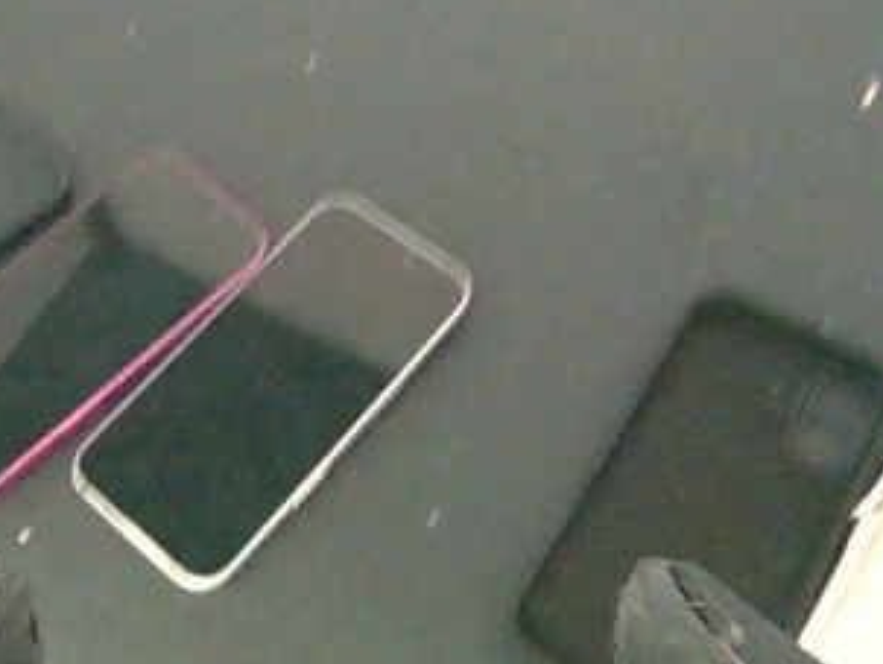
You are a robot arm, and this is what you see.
**If I stand where the camera is, which way do I move my hand to go from the magenta-rimmed phone @ (27, 361) to the silver-rimmed phone @ (235, 428), left or right? Format: JSON**
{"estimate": "right"}

**Mirror the photo across its vertical centre line. From the magenta-rimmed phone @ (27, 361), which way is the silver-rimmed phone @ (235, 428) now, right or left? Format: JSON**
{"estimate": "left"}

**Suppose a robot drags the black case @ (741, 463) a little to the left. Relative to the image, is that away from the centre or toward the centre? Format: JSON**
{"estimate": "toward the centre"}

